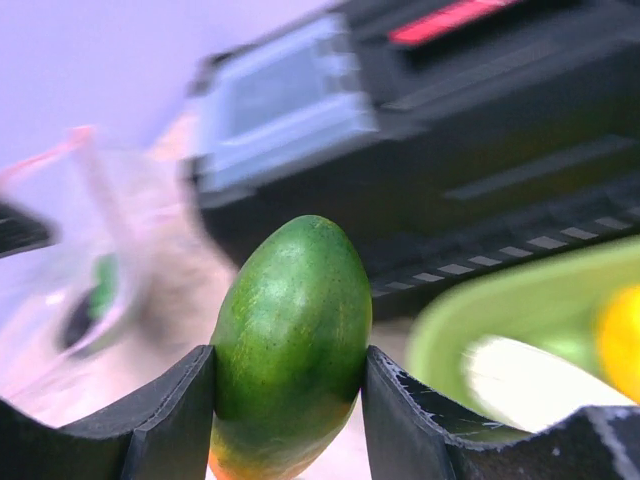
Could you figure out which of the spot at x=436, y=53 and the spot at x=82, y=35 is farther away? The spot at x=82, y=35
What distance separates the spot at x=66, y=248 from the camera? 26.3 inches
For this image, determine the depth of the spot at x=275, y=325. 4.7 inches
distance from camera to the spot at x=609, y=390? 10.7 inches
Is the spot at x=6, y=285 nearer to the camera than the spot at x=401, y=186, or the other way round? The spot at x=401, y=186
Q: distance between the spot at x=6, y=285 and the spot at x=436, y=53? 27.0 inches
